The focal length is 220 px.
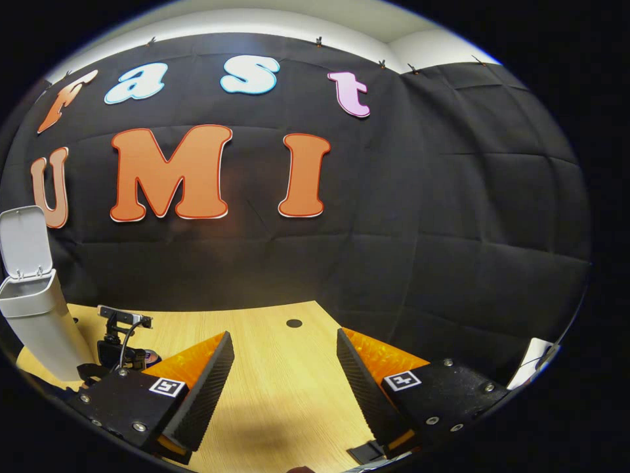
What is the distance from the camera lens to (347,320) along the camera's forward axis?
913 mm

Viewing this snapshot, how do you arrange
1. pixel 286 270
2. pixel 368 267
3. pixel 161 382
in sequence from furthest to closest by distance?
pixel 368 267, pixel 286 270, pixel 161 382

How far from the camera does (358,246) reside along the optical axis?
2.642 ft

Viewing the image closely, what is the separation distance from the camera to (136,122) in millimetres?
348

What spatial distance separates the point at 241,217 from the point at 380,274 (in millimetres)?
641

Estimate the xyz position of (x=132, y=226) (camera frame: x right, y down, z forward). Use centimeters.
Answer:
(-50.2, -3.8, 41.9)

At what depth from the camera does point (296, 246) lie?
68.3cm

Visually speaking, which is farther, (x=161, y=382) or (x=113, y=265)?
(x=113, y=265)

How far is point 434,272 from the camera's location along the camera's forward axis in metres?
0.74

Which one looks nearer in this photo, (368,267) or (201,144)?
(201,144)

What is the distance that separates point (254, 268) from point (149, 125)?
2.002 ft

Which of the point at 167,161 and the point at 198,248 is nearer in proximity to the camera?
the point at 167,161

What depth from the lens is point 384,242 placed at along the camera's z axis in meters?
0.85

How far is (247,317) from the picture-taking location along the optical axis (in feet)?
2.05

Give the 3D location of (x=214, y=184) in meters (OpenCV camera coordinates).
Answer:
(-0.267, -0.162, 0.504)

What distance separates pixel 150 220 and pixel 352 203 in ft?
2.15

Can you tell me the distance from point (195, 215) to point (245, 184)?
0.563ft

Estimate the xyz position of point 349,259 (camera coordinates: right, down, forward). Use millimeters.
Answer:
(135, 98, 802)

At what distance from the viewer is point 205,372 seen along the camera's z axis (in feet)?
0.25

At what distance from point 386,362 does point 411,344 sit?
94.6cm

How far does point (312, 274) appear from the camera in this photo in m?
0.75

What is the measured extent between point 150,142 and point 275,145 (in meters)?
0.37

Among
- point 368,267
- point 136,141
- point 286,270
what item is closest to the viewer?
point 136,141
